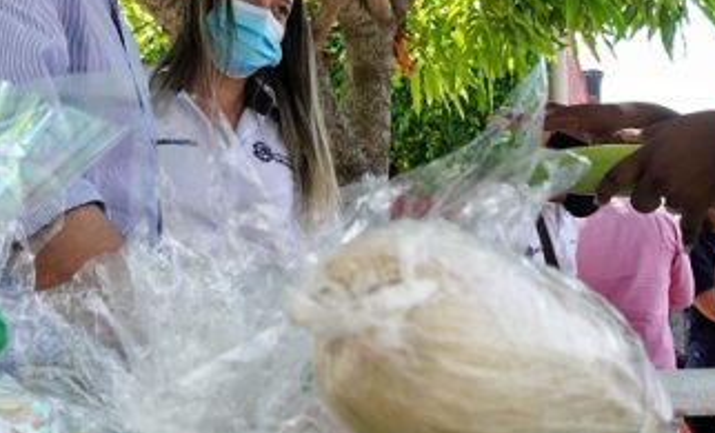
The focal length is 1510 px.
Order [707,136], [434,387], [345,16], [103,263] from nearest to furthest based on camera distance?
[434,387] → [103,263] → [707,136] → [345,16]

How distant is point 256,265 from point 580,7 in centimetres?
426

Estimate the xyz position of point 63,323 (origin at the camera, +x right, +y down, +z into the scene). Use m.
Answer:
(-0.20, 0.07, 1.03)

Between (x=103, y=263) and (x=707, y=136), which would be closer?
(x=103, y=263)

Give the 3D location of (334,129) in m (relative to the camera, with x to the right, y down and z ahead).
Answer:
(-0.07, -0.27, 4.63)

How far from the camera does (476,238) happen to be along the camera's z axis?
751 mm

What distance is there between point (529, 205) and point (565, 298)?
230mm

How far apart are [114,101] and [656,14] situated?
4.18 meters

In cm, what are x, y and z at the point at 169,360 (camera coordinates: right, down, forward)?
(-11, 9, 92)

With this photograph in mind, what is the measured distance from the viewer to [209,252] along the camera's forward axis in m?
1.03

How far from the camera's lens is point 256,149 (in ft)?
11.6

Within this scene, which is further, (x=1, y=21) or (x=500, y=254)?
(x=1, y=21)

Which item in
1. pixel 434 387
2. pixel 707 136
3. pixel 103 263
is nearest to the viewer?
pixel 434 387

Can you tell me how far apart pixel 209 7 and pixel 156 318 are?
2.75 meters

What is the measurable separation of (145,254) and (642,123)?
2.93 ft

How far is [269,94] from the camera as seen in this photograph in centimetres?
370

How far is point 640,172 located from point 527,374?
79 cm

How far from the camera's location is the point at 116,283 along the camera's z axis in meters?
1.05

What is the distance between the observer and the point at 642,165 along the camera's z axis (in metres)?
1.44

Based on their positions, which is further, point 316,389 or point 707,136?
point 707,136

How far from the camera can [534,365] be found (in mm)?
691

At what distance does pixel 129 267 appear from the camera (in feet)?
3.39

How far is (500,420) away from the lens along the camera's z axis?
0.69 metres
